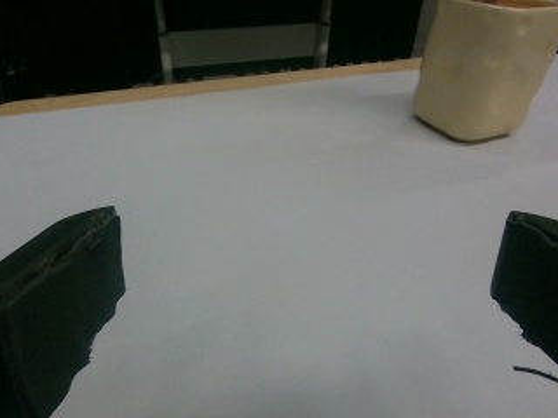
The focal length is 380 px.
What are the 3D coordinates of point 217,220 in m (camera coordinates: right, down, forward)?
(-0.040, 0.007, 0.245)

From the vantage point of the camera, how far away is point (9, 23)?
137.1 cm

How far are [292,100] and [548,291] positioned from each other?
0.365m

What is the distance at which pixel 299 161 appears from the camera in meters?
0.309

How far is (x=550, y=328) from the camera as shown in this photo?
78mm

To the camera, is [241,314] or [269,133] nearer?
[241,314]

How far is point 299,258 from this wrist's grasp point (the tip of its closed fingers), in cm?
10.9

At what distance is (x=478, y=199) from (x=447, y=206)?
2.8 cm

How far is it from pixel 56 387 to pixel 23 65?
5.897 feet

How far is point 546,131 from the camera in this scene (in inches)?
14.78

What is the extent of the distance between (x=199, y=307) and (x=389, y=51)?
2345 millimetres

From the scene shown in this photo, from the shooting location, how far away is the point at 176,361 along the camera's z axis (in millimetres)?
166

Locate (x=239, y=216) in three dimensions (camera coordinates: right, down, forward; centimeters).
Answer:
(-2.6, 0.5, 24.8)

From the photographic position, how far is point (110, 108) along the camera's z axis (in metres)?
0.377

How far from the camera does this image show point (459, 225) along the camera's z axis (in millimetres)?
252

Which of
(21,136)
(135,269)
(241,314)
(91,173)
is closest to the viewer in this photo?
(241,314)

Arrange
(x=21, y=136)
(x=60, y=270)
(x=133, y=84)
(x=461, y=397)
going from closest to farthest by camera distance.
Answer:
(x=60, y=270) → (x=461, y=397) → (x=21, y=136) → (x=133, y=84)

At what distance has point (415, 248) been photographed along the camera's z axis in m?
0.232

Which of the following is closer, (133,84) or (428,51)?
(428,51)

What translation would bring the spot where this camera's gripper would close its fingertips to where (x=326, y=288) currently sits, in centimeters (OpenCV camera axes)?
(1.8, 3.5, 8.9)

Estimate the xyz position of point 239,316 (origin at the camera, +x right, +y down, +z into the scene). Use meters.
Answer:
(-0.019, 0.053, 0.186)

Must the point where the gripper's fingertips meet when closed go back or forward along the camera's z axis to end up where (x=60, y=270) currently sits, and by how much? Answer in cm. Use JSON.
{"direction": "back", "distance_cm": 4.8}

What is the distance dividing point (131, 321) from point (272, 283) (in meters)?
0.073

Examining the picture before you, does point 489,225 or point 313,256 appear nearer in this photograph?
point 313,256

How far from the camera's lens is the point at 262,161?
1.005 feet

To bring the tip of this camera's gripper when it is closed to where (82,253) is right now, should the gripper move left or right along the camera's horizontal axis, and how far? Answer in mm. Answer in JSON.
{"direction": "left", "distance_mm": 45}

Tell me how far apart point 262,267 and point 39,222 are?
5.74 inches
